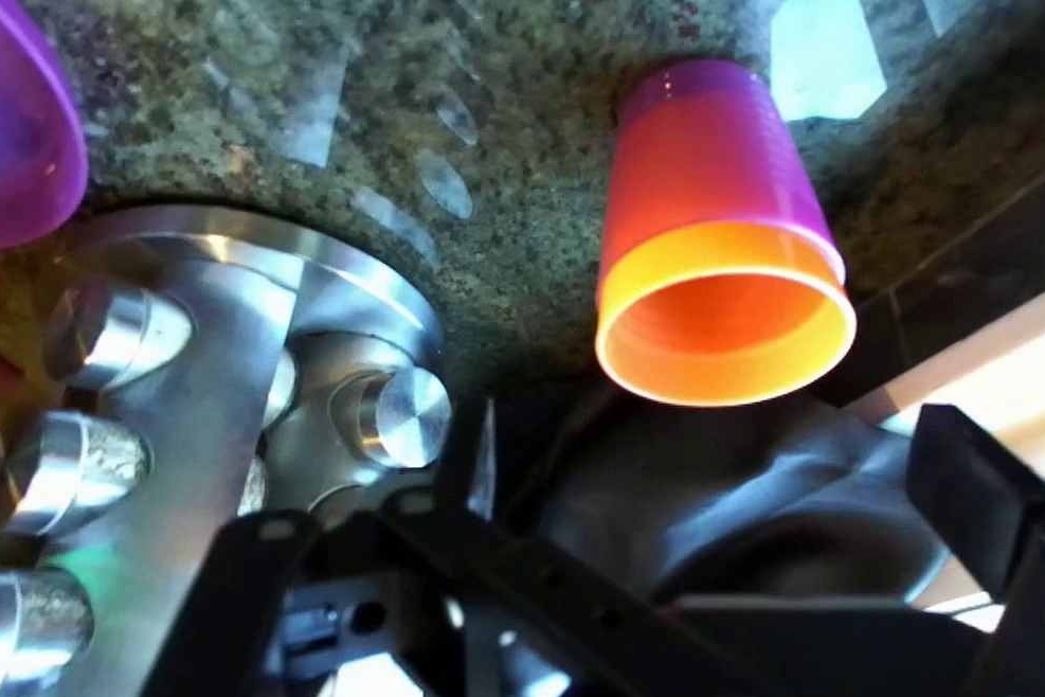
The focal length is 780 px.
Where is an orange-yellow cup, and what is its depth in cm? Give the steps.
Position in the image: (724, 327)
Edge pixels: (722, 405), (735, 65)
Apparent size = √((735 − 722)² + (405 − 65)²) = 340 px
True size ≈ 11.7 cm
Distance = focal length × true size ÷ apparent size = 780 × 11.7 ÷ 340 = 26.8 cm
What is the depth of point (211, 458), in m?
0.30
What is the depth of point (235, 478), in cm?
30.7
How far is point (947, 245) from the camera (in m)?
0.35
